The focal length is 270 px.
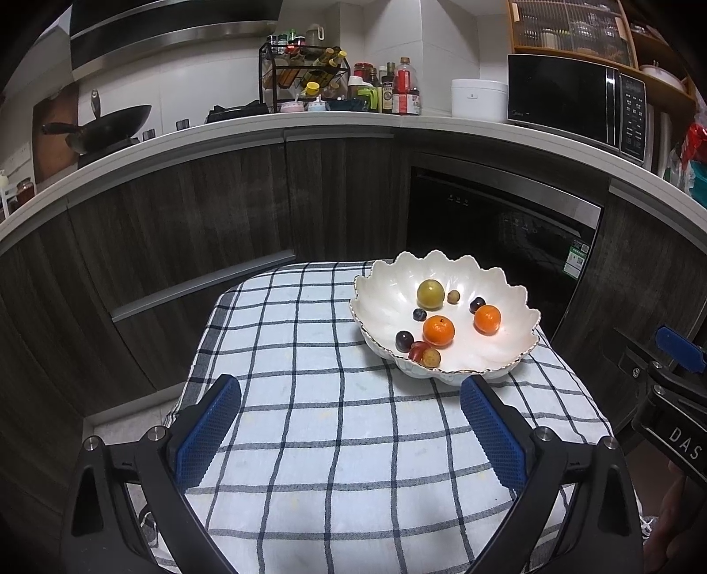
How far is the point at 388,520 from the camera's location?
0.193 meters

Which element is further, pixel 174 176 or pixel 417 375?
pixel 174 176

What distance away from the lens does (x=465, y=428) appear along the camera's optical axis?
275mm

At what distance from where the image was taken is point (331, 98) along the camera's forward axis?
2.878ft

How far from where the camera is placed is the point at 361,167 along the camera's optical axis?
75.9 cm

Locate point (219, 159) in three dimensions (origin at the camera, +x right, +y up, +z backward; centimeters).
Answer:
(-31.3, 34.1, -53.8)

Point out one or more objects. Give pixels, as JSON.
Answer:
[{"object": "white bowl", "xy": [446, 309]}]

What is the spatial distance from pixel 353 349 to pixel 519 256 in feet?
1.651

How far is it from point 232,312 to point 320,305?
0.524ft

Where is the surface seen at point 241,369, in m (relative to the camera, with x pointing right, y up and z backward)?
(-0.151, -0.098, -0.353)

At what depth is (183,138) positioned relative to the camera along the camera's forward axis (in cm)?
44.4

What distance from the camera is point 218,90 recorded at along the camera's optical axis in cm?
79.2

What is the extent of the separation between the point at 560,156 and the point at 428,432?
594 mm

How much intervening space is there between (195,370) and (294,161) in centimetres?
56.6

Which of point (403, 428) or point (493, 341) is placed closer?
point (403, 428)

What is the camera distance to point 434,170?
723 millimetres

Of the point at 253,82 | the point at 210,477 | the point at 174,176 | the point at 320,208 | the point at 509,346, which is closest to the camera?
the point at 210,477

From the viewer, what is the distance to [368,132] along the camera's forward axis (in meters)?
0.704
